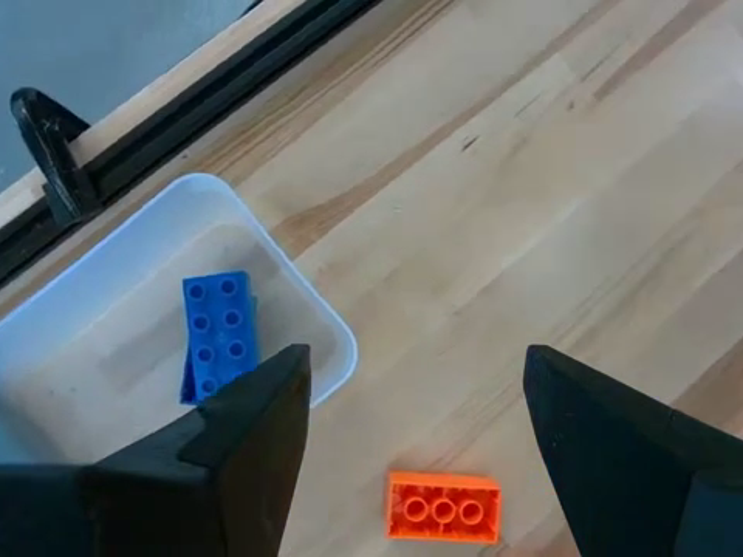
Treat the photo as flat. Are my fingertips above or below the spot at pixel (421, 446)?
Above
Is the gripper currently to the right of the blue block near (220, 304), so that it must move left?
Yes
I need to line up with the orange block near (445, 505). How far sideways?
26 millimetres to the right
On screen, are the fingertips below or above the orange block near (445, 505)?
Above
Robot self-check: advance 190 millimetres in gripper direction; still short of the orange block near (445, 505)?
No
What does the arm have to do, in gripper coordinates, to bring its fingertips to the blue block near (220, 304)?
93 millimetres to the left, 43 millimetres down, 141 millimetres forward
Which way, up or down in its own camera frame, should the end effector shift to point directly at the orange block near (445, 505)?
Down
